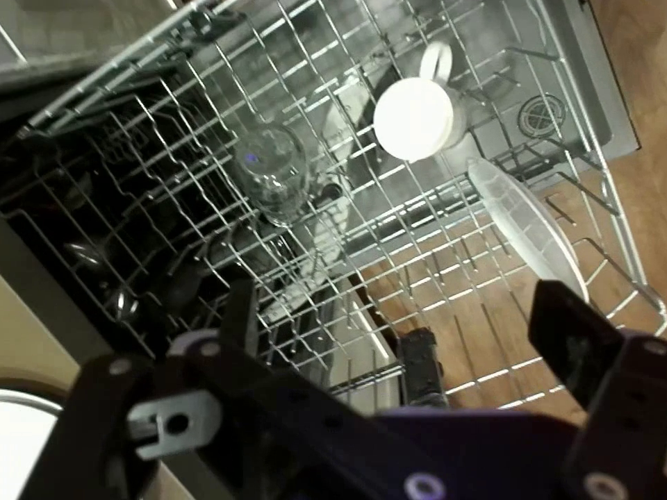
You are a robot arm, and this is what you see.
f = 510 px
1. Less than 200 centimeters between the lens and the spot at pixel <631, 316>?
Yes.
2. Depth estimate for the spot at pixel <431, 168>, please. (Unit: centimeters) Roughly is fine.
Maybe 64 centimeters.
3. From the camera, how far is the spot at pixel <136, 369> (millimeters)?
Around 104 millimeters.
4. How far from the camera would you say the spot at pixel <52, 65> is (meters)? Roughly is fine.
Somewhere near 0.57 meters.
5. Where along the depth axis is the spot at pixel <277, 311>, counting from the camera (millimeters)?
It's roughly 762 millimeters from the lens.
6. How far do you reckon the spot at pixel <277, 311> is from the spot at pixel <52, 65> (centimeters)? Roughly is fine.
Somewhere around 43 centimeters.
